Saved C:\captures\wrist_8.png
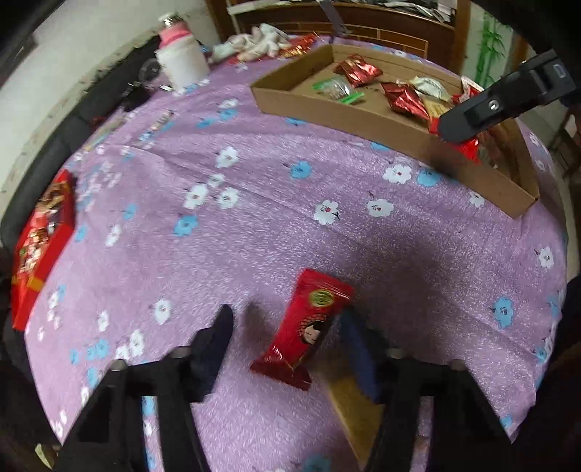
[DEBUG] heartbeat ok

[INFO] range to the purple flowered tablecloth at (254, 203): 17.1 centimetres
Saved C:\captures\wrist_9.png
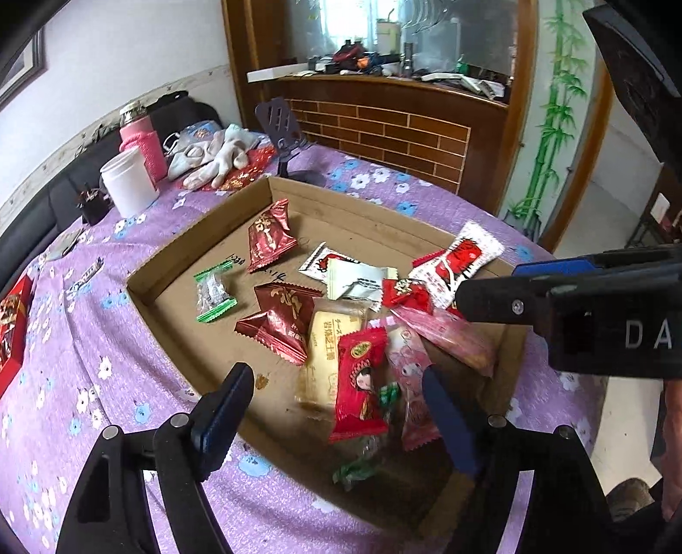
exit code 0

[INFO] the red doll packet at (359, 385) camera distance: 13.7 centimetres
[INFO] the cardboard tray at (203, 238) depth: 25.6 centimetres
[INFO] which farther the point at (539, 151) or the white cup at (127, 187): The point at (539, 151)
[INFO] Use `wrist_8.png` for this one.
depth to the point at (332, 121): 18.6 centimetres
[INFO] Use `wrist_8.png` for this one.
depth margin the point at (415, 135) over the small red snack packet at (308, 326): 3.5 centimetres
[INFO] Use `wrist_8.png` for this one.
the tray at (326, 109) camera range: 17.3 centimetres
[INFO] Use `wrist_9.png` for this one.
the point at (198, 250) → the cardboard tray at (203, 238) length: 1.3 centimetres
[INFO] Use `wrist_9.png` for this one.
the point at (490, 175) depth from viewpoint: 72.8 centimetres
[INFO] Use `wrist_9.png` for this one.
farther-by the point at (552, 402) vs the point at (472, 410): 6.6 centimetres
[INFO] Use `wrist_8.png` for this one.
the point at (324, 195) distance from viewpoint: 16.5 centimetres
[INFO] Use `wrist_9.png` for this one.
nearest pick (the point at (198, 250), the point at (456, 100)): The point at (198, 250)
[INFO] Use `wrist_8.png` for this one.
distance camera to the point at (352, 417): 9.4 centimetres
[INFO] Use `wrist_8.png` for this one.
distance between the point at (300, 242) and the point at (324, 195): 4.3 centimetres
